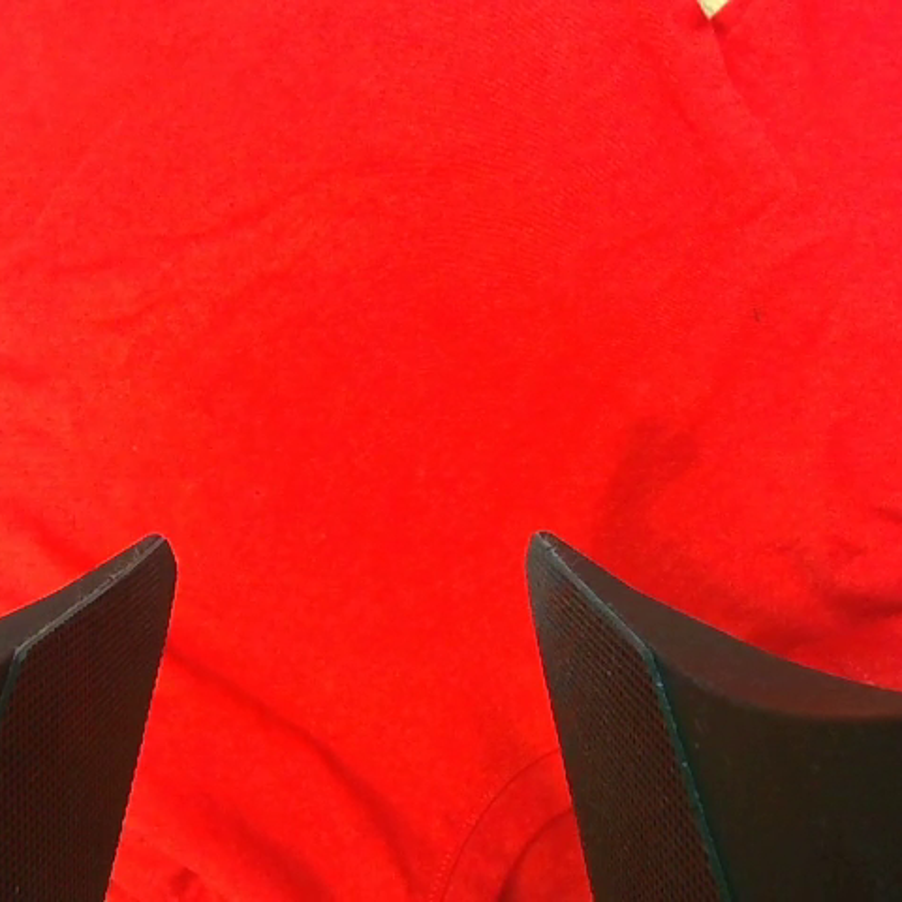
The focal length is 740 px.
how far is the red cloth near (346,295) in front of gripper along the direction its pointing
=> 15.6 cm ahead.
